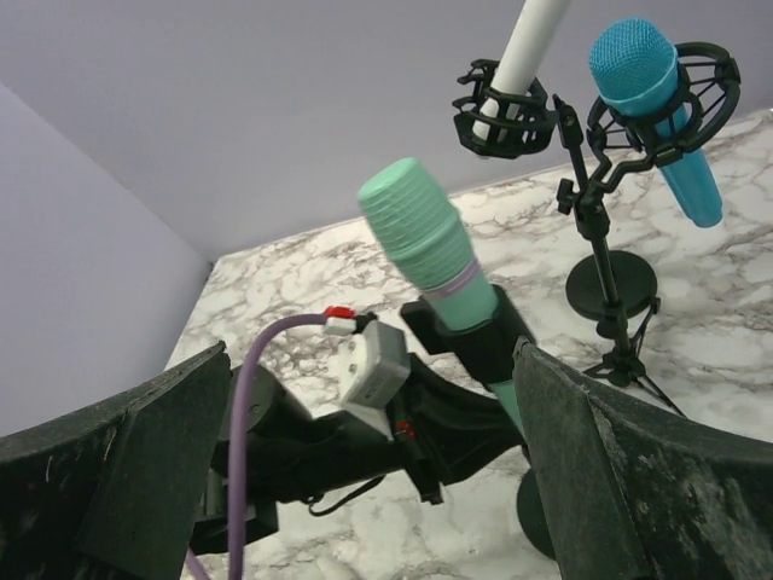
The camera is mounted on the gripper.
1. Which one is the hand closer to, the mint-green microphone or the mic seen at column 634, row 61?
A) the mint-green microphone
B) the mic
A
